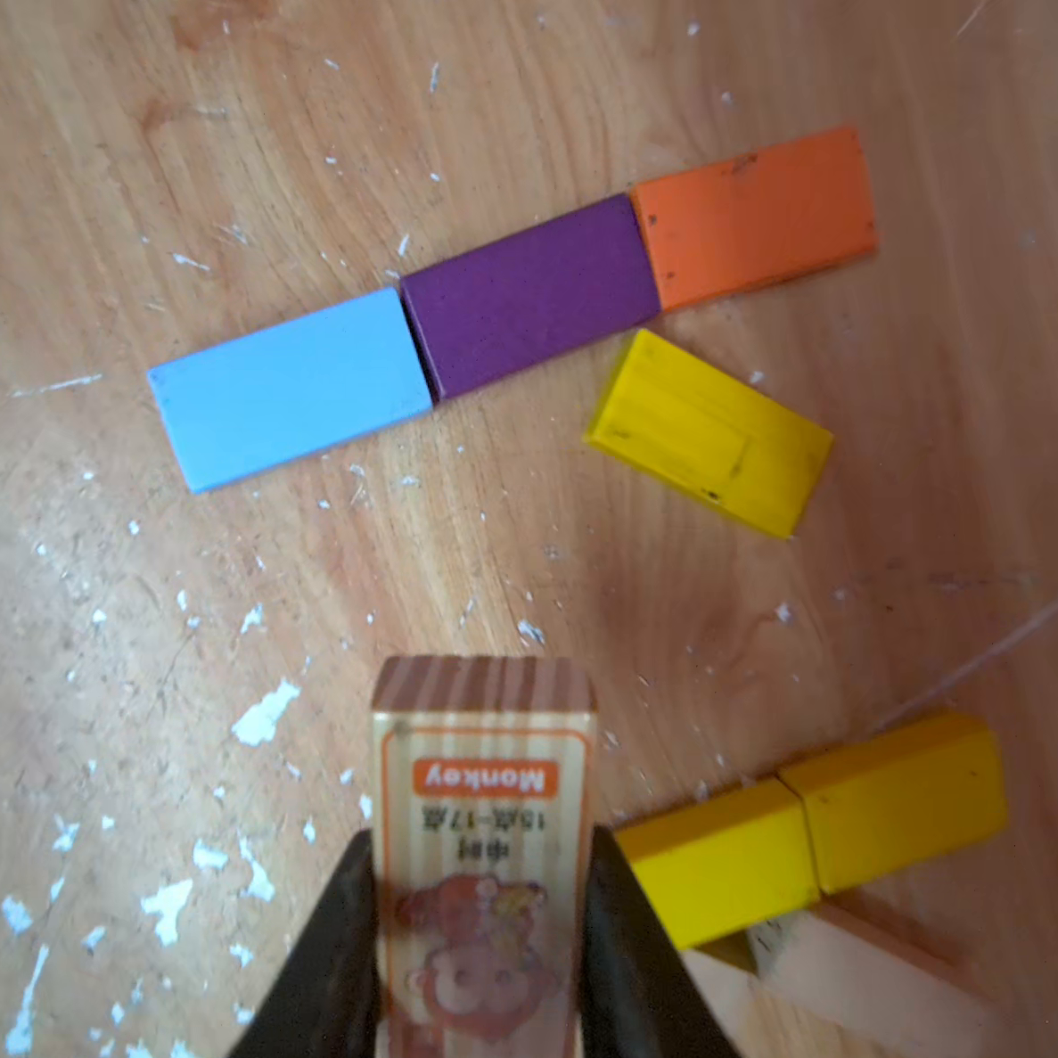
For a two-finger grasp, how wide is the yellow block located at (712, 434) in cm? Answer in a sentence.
The real-world width of the yellow block located at (712, 434) is close to 3.1 centimeters.
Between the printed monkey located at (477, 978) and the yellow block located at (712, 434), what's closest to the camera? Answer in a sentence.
The printed monkey located at (477, 978) and the yellow block located at (712, 434) differ in depth, and the closer of them is the printed monkey.
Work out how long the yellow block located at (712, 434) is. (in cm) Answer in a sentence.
The actual length of the yellow block located at (712, 434) is close to 6.3 centimeters.
